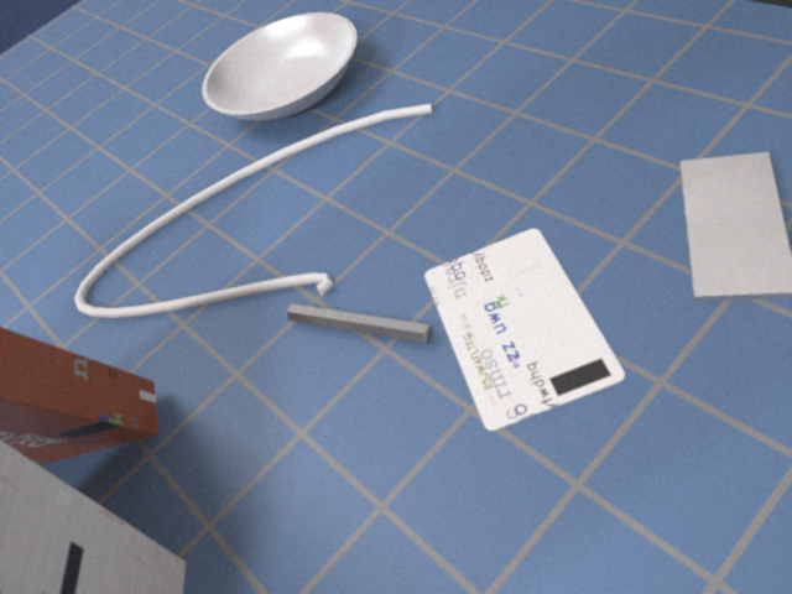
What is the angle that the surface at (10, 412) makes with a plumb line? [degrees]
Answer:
21
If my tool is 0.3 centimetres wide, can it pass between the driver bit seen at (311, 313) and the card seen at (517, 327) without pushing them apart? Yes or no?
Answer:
Yes
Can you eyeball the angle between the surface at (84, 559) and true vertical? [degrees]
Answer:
0
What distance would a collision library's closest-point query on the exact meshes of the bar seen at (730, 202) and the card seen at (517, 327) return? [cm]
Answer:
3.6
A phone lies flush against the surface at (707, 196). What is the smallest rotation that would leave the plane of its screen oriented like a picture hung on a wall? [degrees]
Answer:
90
